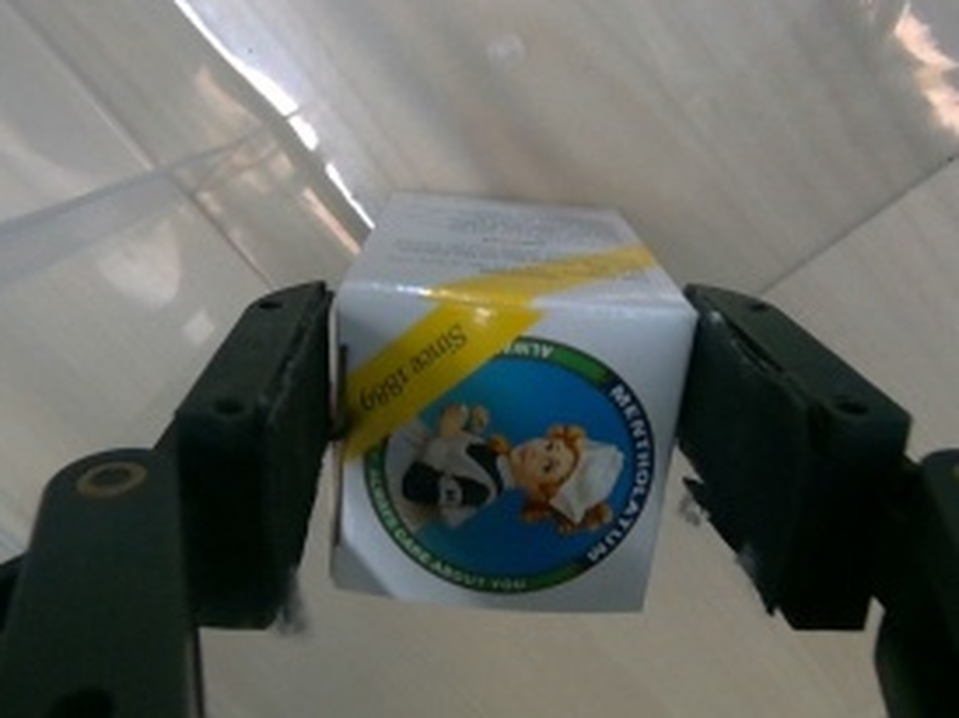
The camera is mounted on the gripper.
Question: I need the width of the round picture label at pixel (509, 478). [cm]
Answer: roughly 3.1cm

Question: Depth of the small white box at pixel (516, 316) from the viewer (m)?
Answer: Its depth is about 0.080m.

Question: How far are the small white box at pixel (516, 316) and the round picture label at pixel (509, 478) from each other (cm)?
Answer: I'd say 1.9cm.

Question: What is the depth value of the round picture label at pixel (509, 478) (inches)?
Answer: Close to 3.3in.

